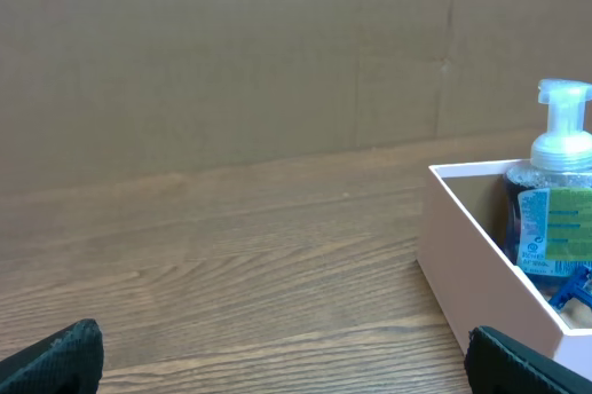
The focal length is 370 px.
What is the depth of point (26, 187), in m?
0.580
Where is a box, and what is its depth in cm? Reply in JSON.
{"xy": [486, 292], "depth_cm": 24.0}
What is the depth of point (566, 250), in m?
0.289
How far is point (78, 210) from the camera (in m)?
0.522
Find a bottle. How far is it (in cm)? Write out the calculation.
Location: (567, 188)
Endpoints: (550, 293), (580, 82)
Span in pixels = sqrt((580 - 550)^2 + (293 - 82)^2) = 213 px
Physical span: about 16.4 cm
Depth = focal length * physical span / span in pixels = 370 * 16.4 / 213 = 28.5 cm
